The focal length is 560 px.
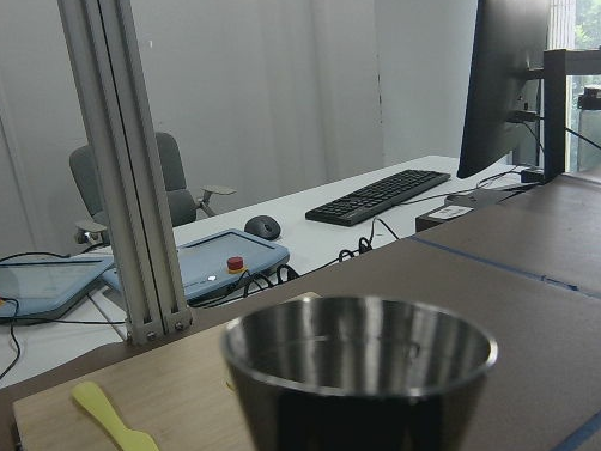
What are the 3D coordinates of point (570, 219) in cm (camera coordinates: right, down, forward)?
(41.0, -0.9, 84.8)

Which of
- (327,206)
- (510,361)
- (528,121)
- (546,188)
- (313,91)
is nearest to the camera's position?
(510,361)

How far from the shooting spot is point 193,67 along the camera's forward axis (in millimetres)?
2611

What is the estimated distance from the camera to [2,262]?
44.91 inches

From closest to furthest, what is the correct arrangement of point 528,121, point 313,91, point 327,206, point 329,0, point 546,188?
point 546,188 → point 528,121 → point 327,206 → point 329,0 → point 313,91

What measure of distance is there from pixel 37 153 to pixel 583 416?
2298 millimetres

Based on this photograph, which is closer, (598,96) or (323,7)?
(598,96)

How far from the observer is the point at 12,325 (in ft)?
3.049

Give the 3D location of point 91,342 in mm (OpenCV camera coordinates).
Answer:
(-319, 179, 847)

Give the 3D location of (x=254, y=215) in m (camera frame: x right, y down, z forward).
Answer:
(-0.114, -0.024, 1.381)

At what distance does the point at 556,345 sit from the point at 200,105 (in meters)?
2.363

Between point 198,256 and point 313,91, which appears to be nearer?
point 198,256

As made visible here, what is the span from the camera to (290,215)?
135.5cm

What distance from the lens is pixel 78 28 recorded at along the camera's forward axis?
509mm

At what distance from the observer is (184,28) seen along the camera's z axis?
2553 mm

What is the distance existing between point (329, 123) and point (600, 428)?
233.8cm

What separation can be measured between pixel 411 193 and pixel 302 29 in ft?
4.950

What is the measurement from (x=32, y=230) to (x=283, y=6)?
5.015 ft

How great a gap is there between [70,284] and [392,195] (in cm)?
75.7

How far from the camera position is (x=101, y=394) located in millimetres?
486

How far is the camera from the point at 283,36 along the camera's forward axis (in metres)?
2.728

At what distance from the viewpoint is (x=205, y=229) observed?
1331mm

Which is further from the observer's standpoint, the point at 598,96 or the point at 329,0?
the point at 329,0
